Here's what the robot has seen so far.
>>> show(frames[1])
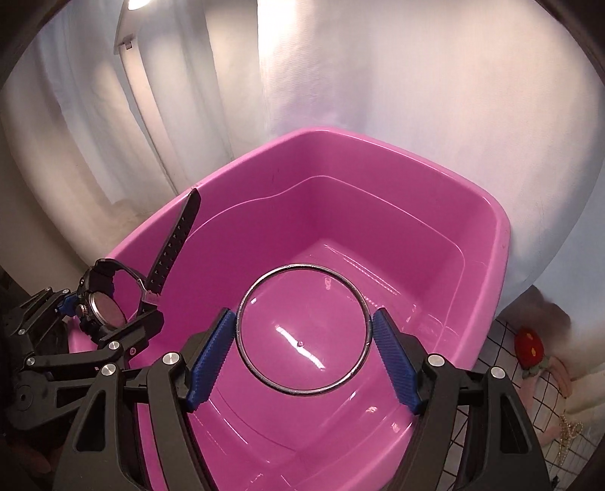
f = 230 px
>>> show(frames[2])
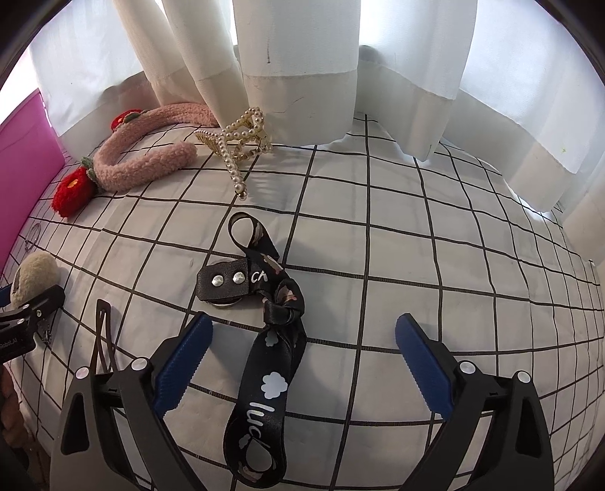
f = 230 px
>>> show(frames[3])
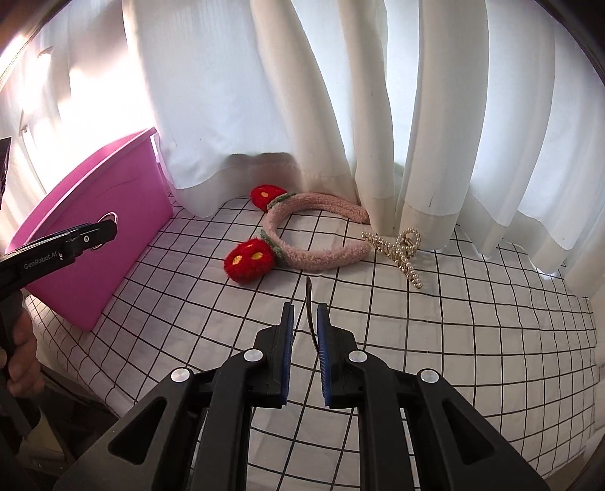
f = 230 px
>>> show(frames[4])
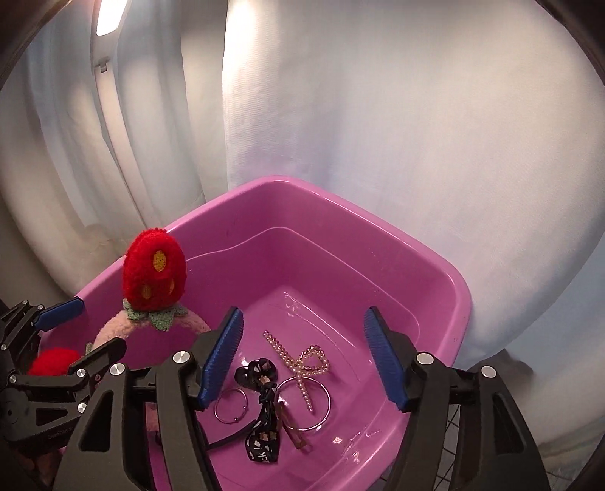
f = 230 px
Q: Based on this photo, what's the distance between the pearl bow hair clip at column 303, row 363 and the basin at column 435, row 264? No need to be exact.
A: Roughly 212 mm in a straight line.
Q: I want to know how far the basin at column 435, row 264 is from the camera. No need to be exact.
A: I'd say 173 mm.
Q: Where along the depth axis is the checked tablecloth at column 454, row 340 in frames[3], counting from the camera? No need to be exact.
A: Depth: 223 mm.
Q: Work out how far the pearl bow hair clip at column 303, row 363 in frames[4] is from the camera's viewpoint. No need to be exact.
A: Depth: 291 mm.
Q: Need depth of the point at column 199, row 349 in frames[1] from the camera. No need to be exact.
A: 80 mm, roughly.
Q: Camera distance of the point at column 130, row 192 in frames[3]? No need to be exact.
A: Its depth is about 292 mm.
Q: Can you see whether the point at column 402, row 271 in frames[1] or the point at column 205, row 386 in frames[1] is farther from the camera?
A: The point at column 402, row 271 in frames[1] is further away.
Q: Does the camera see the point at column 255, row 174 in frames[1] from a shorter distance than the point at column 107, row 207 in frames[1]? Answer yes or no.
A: Yes.
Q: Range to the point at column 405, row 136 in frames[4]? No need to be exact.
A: Looks like 182 mm.
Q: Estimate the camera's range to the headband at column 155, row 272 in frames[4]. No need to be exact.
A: 140 mm or so.
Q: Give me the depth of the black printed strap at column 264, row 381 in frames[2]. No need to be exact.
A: Roughly 86 mm.
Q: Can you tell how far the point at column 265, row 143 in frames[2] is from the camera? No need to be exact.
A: I'd say 173 mm.
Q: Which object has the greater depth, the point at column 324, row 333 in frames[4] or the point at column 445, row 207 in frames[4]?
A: Farther: the point at column 324, row 333 in frames[4]
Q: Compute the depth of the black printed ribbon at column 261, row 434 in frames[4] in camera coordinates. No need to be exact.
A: 216 mm, roughly.
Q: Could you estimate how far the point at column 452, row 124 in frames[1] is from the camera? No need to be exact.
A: It's roughly 169 mm from the lens.
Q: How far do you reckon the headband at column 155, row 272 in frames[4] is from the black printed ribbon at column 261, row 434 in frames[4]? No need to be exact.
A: Roughly 223 mm in a straight line.
